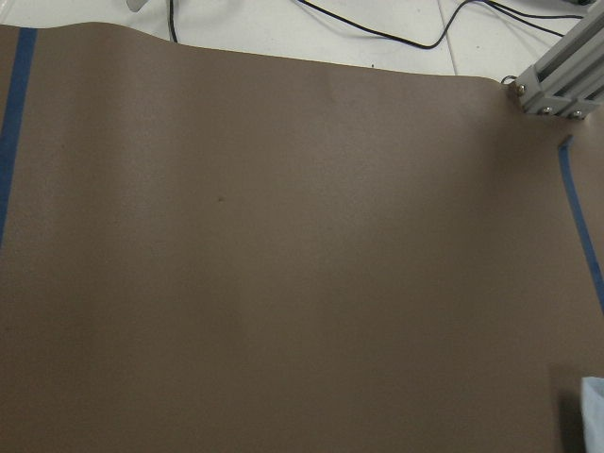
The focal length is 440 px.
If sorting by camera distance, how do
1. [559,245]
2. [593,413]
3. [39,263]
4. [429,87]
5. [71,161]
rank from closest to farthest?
[39,263]
[71,161]
[593,413]
[559,245]
[429,87]

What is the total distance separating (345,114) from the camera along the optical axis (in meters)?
0.325

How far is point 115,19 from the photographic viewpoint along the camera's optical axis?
1.391 feet

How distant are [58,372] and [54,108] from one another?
0.157 m

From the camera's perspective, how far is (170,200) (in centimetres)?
26.7

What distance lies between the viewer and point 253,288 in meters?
0.260

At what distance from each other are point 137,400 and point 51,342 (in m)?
0.053

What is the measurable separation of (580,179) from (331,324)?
0.825ft

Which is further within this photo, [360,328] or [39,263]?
[360,328]

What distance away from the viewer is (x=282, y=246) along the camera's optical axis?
275 mm

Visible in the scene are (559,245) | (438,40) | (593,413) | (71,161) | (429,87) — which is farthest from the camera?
(438,40)

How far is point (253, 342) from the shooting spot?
0.249m

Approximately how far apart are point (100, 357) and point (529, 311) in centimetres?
27.2

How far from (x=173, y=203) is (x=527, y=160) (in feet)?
0.906

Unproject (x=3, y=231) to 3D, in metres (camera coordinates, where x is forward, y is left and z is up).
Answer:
(0.236, 0.162, -0.001)

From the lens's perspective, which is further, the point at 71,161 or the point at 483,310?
the point at 483,310

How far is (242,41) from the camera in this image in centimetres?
45.8

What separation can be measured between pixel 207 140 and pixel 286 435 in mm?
185

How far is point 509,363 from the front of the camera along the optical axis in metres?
0.284

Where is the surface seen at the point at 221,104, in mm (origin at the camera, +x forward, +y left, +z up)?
(301, 56, 86)

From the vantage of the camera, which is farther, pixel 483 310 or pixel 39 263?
pixel 483 310

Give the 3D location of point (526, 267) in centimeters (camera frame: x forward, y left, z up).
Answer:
(31.4, -16.0, -2.7)

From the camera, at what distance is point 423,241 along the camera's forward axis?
30.2 centimetres
